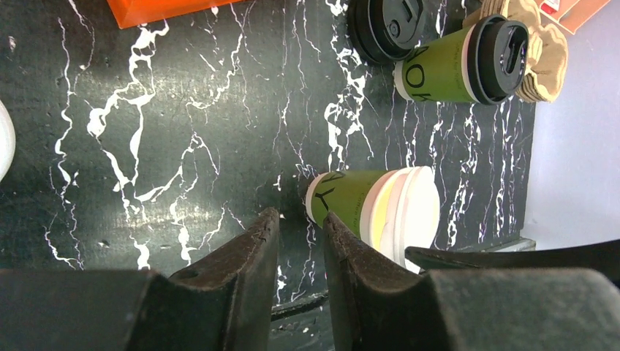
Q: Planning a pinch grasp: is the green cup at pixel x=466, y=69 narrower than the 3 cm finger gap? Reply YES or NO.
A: NO
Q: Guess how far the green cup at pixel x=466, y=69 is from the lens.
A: It's roughly 30.7 cm from the lens.
